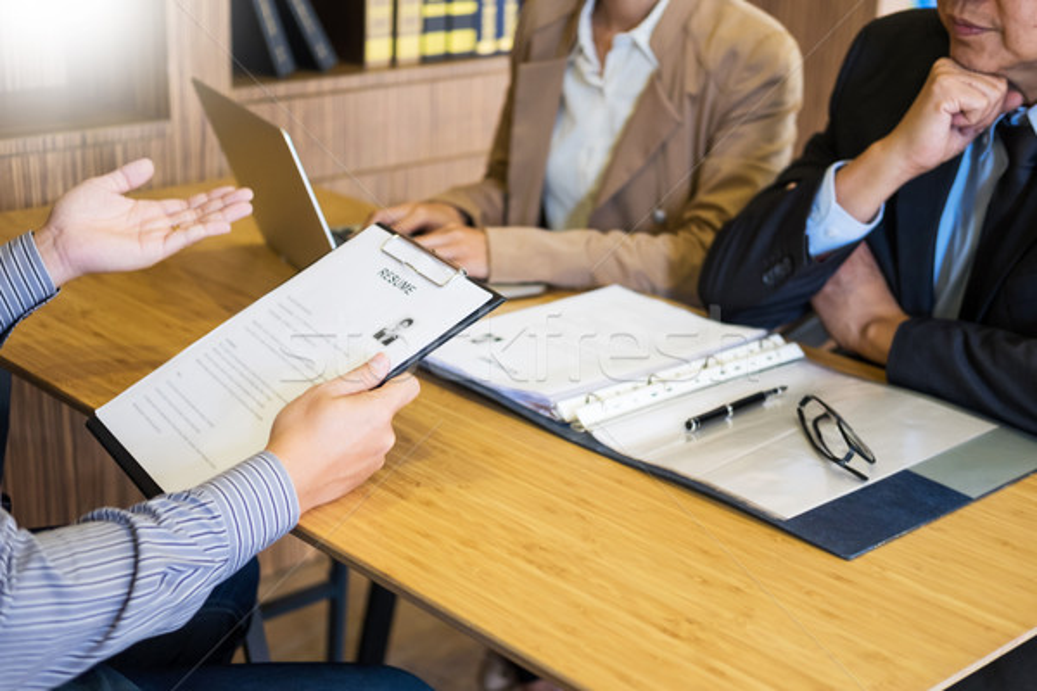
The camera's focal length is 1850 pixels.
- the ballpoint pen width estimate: 0.01 metres.
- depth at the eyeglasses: 1.58 metres.
